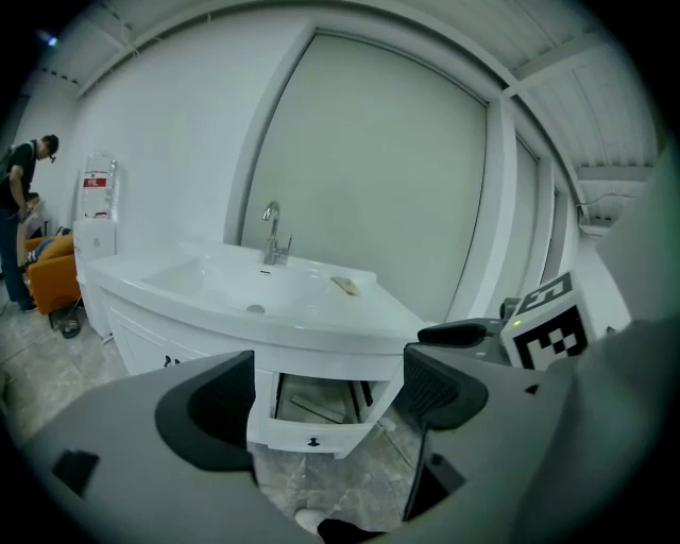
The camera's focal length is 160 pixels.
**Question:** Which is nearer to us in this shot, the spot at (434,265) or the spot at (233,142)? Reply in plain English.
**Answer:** the spot at (233,142)

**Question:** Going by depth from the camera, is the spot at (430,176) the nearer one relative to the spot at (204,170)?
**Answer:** no

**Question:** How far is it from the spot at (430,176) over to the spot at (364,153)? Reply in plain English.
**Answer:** About 44.8cm apart.

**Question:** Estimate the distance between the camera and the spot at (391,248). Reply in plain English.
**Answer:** Looks like 93.4cm.

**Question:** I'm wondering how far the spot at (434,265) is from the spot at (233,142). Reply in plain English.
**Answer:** I'd say 135.8cm.

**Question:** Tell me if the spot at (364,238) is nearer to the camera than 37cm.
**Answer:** no

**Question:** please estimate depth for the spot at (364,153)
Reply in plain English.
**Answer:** Maybe 78.3cm.

